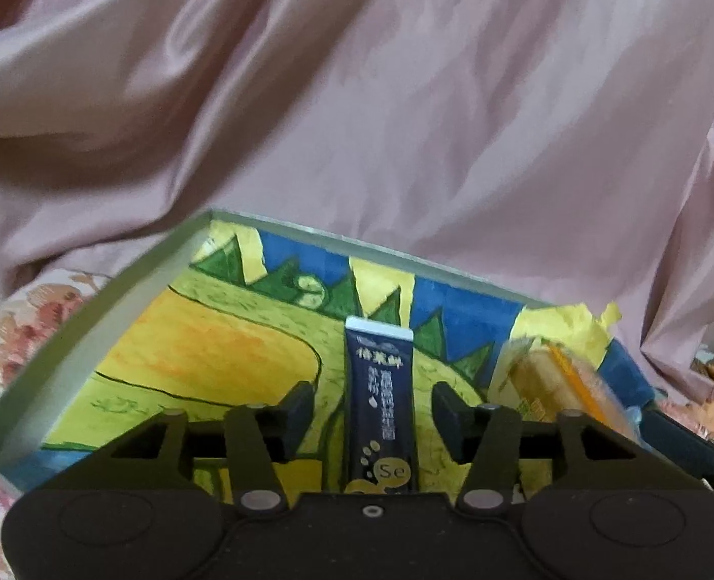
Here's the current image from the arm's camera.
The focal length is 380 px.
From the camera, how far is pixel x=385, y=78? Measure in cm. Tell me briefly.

Relative to the camera, pixel x=385, y=78 sits at a depth of 31.9cm.

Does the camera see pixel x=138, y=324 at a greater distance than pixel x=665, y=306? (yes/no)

No

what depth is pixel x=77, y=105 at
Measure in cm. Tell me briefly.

The distance between the lens and pixel x=77, y=105 is 16.8cm.

